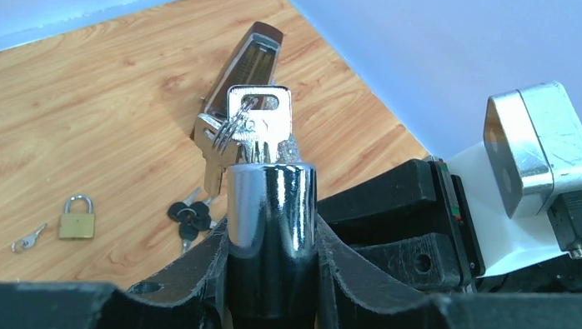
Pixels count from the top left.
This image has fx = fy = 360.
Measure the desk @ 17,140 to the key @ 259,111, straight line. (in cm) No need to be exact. 48
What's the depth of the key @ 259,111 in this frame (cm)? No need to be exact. 10
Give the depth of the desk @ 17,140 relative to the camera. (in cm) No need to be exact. 45
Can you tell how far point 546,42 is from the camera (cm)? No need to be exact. 60
